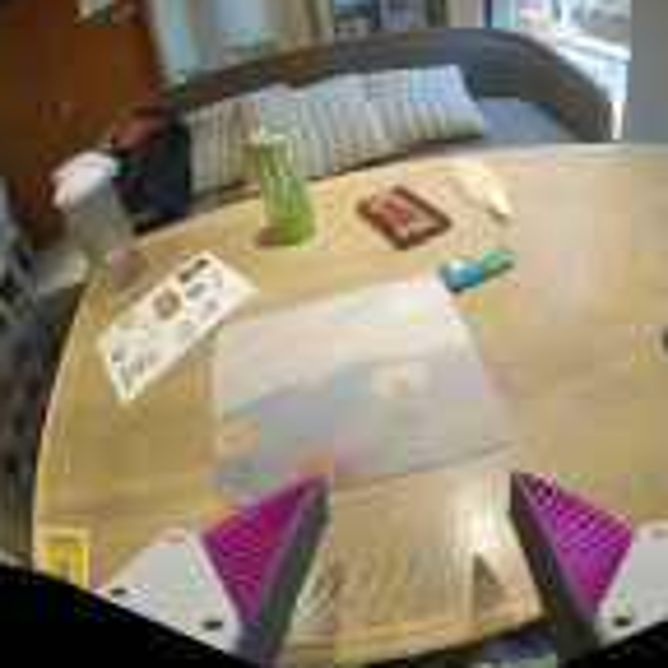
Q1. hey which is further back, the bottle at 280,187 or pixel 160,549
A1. bottle at 280,187

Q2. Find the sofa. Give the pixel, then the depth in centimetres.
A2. 531,122, 106.8 centimeters

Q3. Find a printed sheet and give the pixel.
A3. 169,322

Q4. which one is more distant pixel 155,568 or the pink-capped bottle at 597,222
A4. pink-capped bottle not found

